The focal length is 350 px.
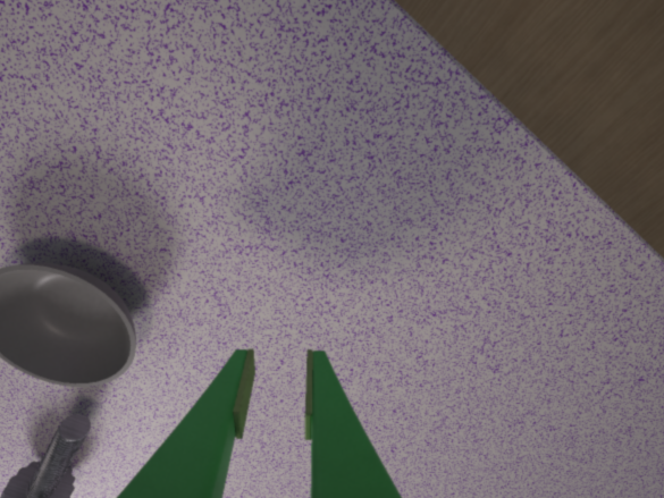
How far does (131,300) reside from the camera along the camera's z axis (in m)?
0.219

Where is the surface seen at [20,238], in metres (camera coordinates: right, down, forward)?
(-0.180, -0.006, 0.196)

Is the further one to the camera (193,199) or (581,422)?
(581,422)

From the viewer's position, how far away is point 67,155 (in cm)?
17.6

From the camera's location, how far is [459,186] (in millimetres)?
192

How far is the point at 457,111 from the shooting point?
0.174 metres

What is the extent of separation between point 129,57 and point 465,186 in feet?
0.576

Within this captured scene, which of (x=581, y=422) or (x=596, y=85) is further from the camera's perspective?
(x=596, y=85)

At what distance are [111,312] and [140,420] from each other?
0.364 ft

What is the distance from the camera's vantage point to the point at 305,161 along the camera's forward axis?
182 mm

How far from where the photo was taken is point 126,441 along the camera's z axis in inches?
11.25

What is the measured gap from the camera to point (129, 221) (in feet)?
0.637

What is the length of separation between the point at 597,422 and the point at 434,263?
0.208m

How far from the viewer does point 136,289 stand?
0.708 ft

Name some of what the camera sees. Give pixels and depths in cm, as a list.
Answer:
- bowl [55,323]: 22.1 cm
- bolt [45,478]: 25.1 cm

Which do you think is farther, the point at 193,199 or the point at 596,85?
the point at 596,85

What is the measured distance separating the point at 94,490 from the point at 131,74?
0.366m

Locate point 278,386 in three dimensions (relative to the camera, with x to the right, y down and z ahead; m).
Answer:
(-0.040, 0.101, 0.260)
